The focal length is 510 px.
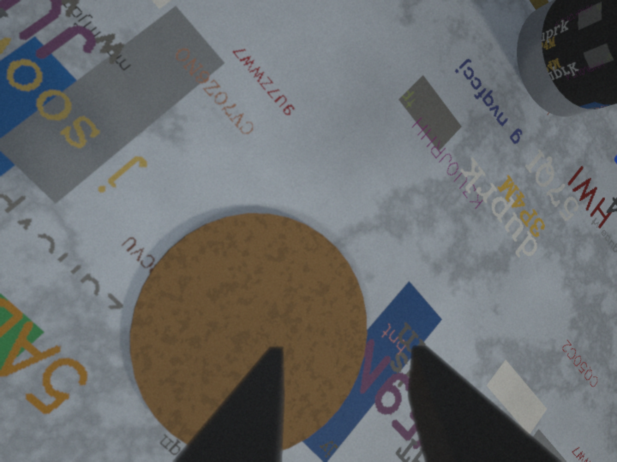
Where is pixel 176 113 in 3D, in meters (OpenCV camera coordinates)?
(-0.047, -0.042, 0.182)

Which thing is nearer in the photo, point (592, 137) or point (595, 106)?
point (595, 106)

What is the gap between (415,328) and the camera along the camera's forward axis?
0.216 meters

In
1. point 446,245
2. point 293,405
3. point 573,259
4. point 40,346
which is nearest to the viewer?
point 40,346

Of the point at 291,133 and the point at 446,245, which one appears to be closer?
the point at 291,133

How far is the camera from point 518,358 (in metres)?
0.236

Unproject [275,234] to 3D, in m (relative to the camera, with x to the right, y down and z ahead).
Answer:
(-0.012, 0.001, 0.190)

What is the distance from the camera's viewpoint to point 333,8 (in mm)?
206

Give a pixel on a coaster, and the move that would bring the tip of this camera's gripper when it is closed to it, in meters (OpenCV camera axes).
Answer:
(245, 312), offset (-0.032, -0.002, 0.068)

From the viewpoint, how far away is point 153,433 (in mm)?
176

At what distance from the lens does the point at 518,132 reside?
0.240 metres

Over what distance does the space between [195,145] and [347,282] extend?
7.8 centimetres

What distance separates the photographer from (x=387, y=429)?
0.688 feet

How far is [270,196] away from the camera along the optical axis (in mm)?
194

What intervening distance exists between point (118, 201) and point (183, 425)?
0.265ft

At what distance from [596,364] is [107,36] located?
26.3 cm

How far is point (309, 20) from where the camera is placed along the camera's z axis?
0.663 feet

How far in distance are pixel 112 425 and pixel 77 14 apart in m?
0.139
